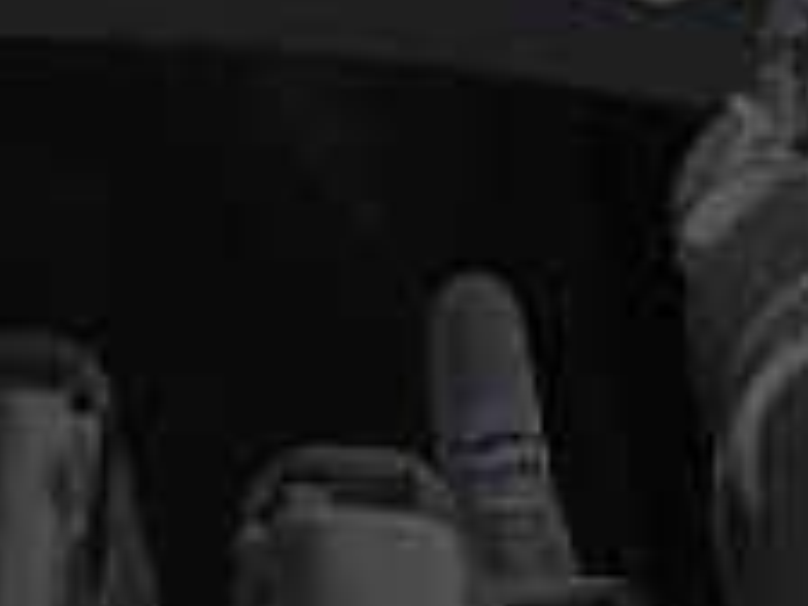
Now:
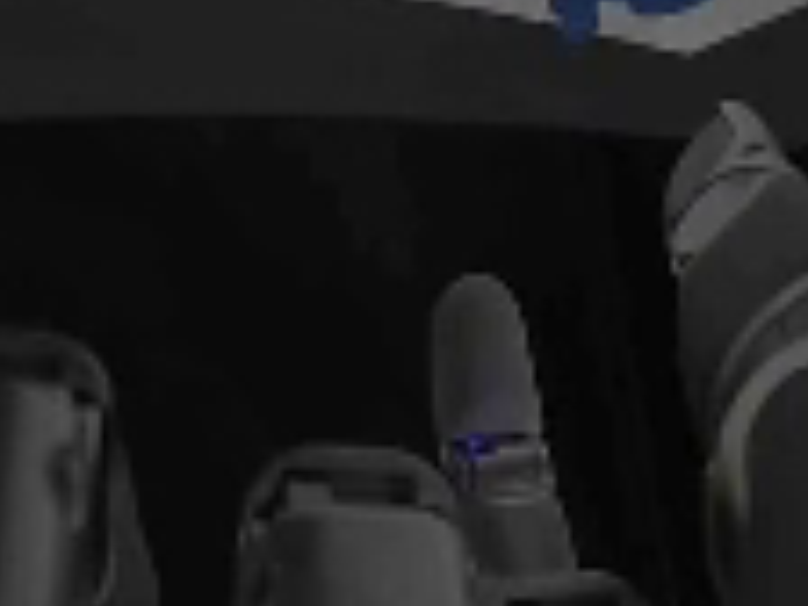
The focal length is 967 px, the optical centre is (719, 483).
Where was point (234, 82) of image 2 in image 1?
[192, 4]
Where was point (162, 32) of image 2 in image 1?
out of view
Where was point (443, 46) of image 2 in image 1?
out of view
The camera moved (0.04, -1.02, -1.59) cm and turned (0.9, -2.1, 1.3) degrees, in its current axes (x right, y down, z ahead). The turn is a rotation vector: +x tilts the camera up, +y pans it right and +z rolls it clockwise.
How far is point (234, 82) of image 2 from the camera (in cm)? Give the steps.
In image 1: (192, 4)
Lens distortion: too large to triangulate
Estimated depth ≈ 37.4 cm
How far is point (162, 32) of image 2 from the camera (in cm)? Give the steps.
In image 1: out of view, so can't triangulate
Estimated depth ≈ 30.6 cm
